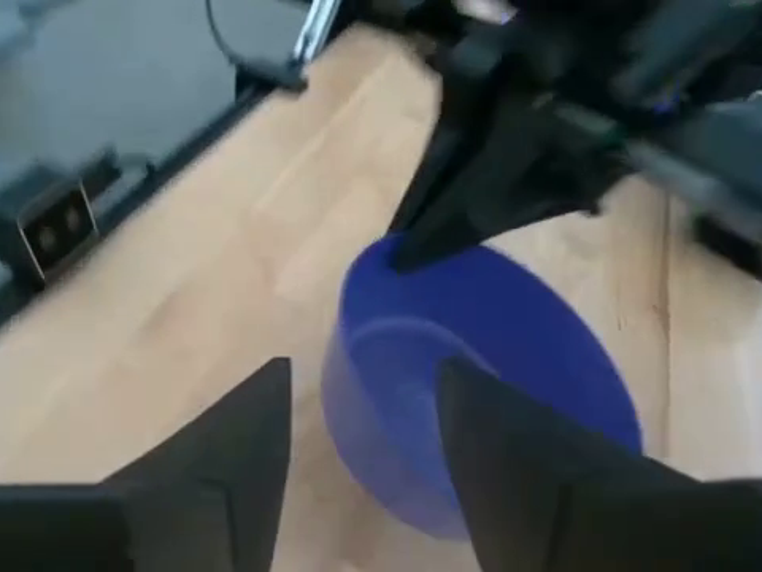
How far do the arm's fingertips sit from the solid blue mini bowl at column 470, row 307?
12.4 centimeters

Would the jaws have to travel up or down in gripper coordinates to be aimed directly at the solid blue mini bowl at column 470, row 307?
down

